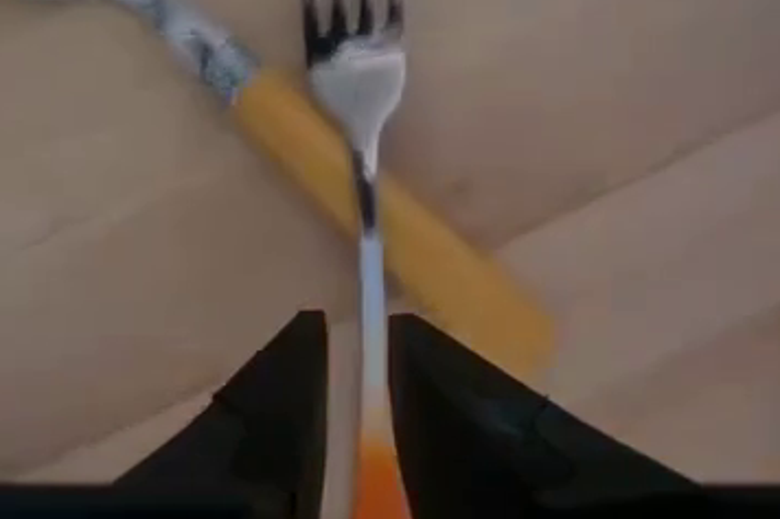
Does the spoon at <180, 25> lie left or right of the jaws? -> Left
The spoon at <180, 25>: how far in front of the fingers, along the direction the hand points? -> 2.5 in
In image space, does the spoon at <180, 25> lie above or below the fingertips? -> Above
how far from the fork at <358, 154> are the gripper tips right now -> 2.4 in
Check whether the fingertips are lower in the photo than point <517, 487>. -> No
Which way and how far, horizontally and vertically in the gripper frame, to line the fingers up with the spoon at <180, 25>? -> Left: 1.4 in and up: 1.7 in
